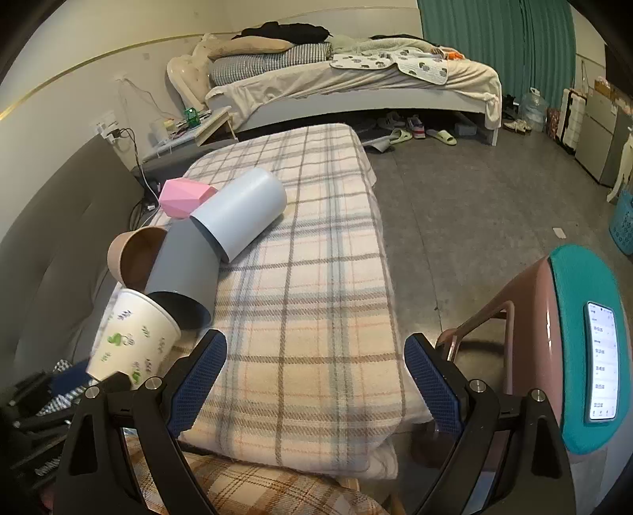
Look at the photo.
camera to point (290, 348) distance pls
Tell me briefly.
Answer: Roughly 19.2 cm from the viewpoint.
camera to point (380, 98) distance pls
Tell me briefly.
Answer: Roughly 118.0 cm from the viewpoint.
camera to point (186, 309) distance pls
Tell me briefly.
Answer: Roughly 22.0 cm from the viewpoint.
